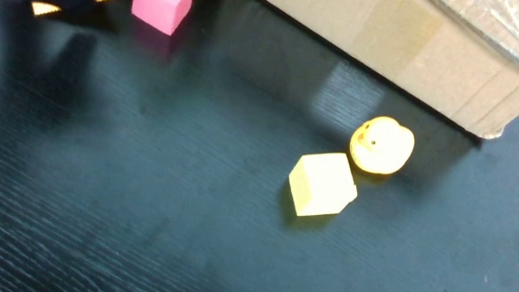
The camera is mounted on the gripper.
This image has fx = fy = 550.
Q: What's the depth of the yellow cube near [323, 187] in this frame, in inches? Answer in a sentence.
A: The yellow cube near [323, 187] lies at roughly 15.9 in from the camera.
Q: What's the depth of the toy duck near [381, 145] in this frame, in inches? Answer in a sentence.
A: The toy duck near [381, 145] lies at roughly 17.2 in from the camera.
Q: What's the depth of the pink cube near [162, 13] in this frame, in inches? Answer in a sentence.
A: The pink cube near [162, 13] lies at roughly 17.9 in from the camera.
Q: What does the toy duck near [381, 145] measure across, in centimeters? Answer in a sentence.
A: Side to side, the width of the toy duck near [381, 145] is about 4.7 cm.
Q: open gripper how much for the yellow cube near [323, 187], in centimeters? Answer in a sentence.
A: The yellow cube near [323, 187] has a width of 4.9 cm.
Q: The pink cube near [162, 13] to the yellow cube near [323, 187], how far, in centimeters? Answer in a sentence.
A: The distance of the pink cube near [162, 13] from the yellow cube near [323, 187] is about 20.0 cm.
